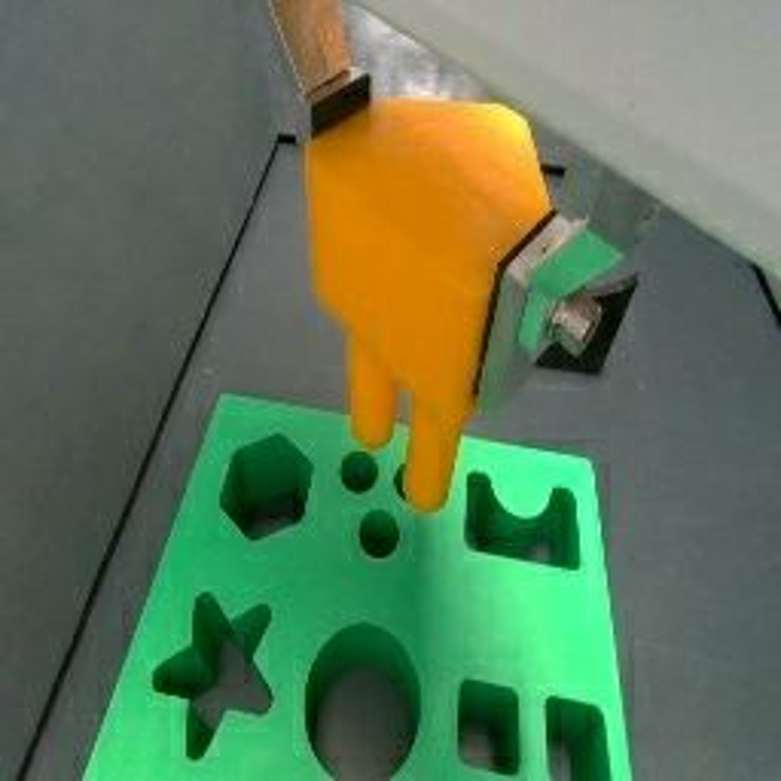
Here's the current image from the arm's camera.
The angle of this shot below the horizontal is 49°.
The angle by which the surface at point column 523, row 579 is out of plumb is 90°.
